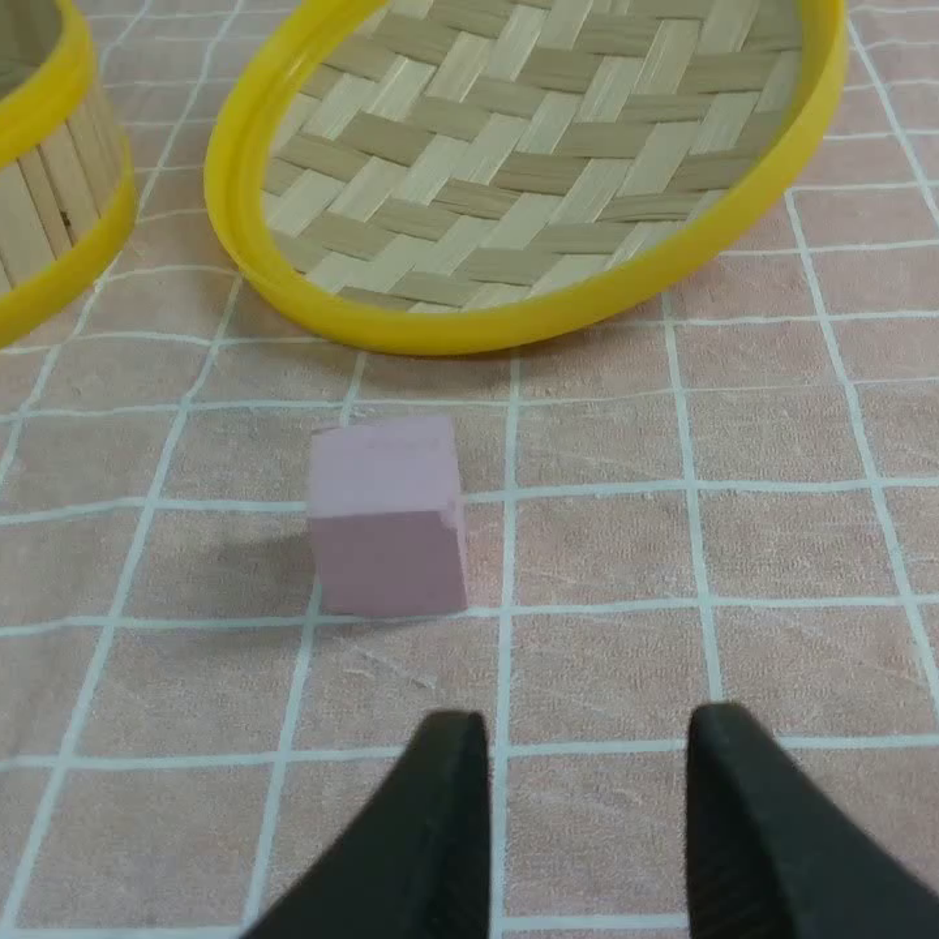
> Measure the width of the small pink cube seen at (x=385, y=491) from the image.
~3.4 centimetres
